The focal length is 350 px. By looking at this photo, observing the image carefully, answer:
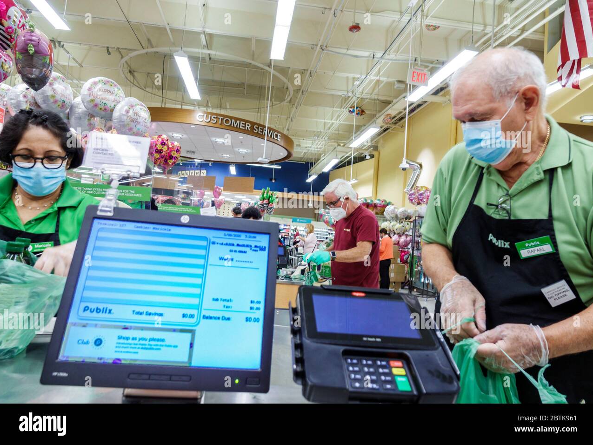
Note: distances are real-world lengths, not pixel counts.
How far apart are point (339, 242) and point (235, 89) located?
36.1ft

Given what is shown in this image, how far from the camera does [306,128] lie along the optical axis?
15.9 meters

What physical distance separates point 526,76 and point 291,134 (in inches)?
642

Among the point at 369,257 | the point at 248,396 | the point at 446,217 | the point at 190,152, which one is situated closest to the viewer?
the point at 248,396

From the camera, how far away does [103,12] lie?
26.7 feet

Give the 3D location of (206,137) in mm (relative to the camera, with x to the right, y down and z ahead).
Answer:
(-2748, -2602, 10803)

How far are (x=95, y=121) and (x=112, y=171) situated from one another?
231cm

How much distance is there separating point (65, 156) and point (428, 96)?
412 inches

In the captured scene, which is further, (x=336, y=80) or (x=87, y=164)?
(x=336, y=80)

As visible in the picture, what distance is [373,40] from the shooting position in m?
8.46

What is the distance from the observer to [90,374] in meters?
0.66

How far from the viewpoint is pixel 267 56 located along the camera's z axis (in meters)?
9.86

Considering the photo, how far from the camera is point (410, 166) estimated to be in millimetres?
10678

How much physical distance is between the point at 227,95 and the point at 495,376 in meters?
13.6

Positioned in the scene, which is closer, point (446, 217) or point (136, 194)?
point (446, 217)

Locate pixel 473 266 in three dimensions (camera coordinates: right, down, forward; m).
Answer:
(0.58, 0.14, 1.15)

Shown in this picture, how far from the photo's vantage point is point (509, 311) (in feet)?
3.43

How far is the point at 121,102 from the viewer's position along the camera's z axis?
103 inches

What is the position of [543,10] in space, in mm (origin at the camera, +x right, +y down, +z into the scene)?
(4915, -4207, 6964)

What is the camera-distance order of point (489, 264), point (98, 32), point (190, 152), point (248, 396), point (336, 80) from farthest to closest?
point (190, 152) > point (336, 80) > point (98, 32) > point (489, 264) > point (248, 396)

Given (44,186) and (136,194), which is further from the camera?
(136,194)

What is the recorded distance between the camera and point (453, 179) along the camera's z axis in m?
1.35

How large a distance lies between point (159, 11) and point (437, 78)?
6.39 meters
